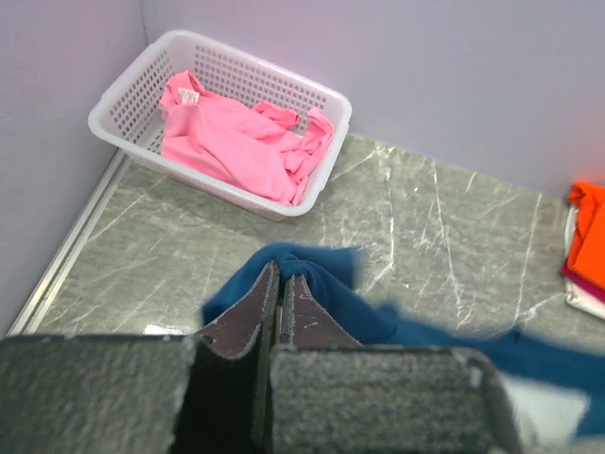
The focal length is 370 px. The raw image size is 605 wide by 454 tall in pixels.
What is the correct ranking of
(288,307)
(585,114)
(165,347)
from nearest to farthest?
(165,347) → (288,307) → (585,114)

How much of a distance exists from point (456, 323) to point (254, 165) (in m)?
0.411

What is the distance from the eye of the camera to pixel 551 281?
2.200 ft

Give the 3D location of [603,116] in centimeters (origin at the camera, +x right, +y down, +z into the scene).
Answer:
(49.4, -18.4, 59.8)

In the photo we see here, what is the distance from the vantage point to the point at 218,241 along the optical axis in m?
0.585

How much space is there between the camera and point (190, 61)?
66.1 centimetres

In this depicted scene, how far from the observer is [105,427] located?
2.9 cm

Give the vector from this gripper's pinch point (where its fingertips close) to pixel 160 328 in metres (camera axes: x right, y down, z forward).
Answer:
(-0.190, 0.120, 0.363)

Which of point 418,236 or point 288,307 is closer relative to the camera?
point 288,307

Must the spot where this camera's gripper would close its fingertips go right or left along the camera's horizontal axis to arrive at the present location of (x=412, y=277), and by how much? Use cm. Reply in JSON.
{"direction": "right", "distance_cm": 19.3}

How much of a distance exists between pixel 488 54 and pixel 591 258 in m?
0.389

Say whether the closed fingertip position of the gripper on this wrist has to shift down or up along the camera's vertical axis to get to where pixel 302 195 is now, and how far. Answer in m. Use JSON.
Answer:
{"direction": "up", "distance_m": 0.070}

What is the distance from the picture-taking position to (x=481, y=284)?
640 millimetres

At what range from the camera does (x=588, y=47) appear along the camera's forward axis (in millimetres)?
515

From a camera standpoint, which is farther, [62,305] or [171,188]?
[171,188]

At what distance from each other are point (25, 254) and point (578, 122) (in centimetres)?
87.2

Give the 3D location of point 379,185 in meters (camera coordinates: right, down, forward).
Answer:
(0.147, -0.082, 0.694)

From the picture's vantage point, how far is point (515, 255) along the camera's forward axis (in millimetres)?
681

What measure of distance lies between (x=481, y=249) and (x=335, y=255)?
0.578 metres

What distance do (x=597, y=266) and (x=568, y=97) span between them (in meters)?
0.286

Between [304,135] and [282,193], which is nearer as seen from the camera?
[282,193]

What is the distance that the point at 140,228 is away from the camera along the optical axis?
571 mm

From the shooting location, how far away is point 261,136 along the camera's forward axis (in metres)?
0.638

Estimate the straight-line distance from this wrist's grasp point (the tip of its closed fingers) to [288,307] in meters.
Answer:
0.050

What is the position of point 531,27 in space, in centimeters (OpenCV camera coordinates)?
(32.1, -28.1, 51.0)

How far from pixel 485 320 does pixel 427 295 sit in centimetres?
10.5

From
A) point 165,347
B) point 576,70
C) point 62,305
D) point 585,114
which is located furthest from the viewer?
point 585,114
